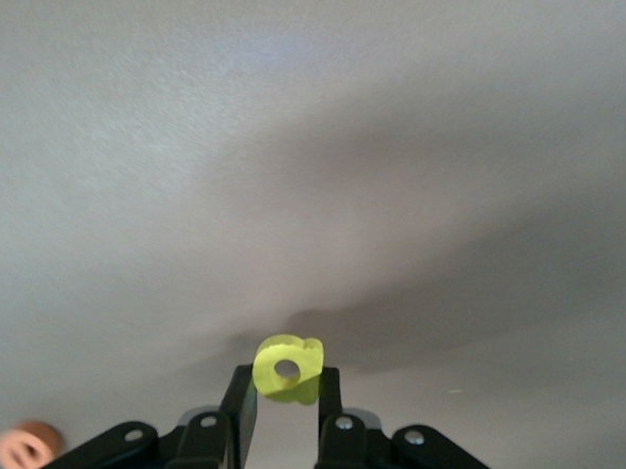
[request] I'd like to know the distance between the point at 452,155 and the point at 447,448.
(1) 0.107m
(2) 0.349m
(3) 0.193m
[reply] 1
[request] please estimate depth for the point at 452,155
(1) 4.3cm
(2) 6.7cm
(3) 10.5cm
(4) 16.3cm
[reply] 4
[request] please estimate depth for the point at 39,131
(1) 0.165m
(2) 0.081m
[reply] 1
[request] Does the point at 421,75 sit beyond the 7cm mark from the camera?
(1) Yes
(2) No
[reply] 1
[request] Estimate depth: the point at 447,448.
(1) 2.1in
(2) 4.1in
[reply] 2
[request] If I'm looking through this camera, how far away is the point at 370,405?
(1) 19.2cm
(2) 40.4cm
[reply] 1
